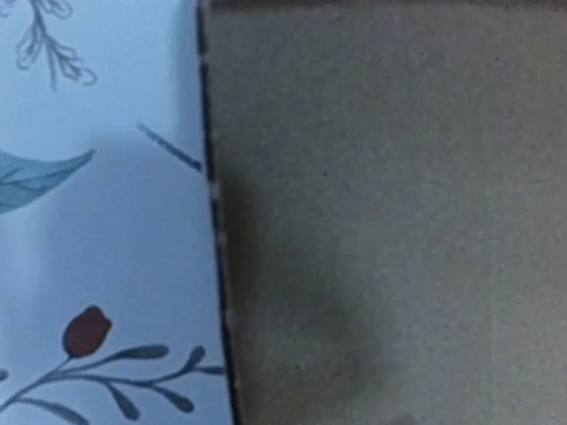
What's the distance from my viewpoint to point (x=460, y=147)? 11.7 centimetres
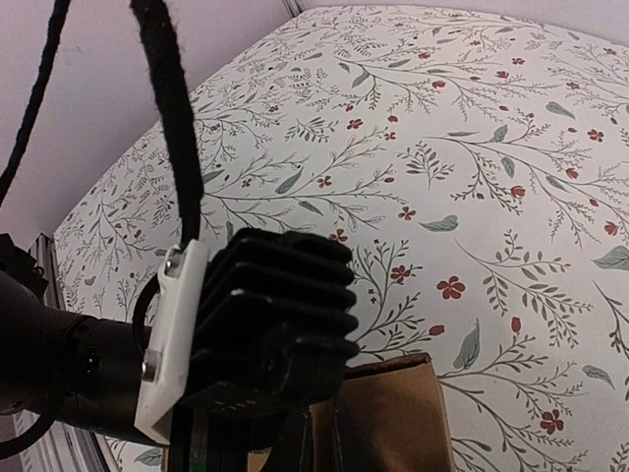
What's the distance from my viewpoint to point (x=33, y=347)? 8.6 centimetres
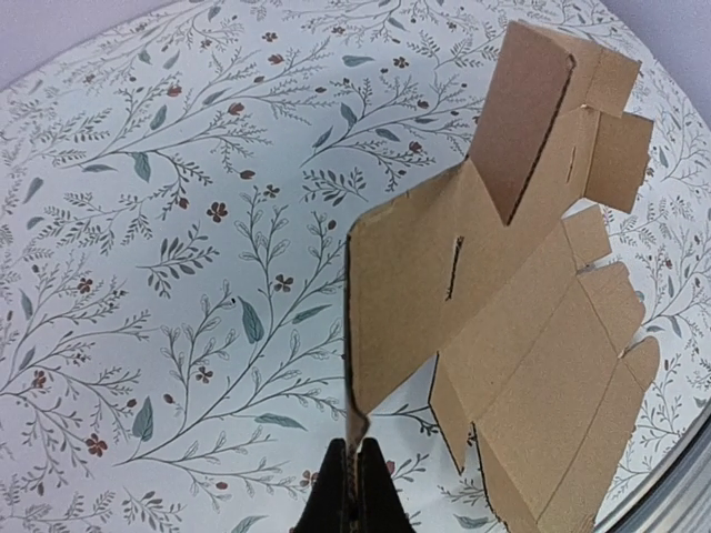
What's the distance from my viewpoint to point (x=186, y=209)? 28.1 centimetres
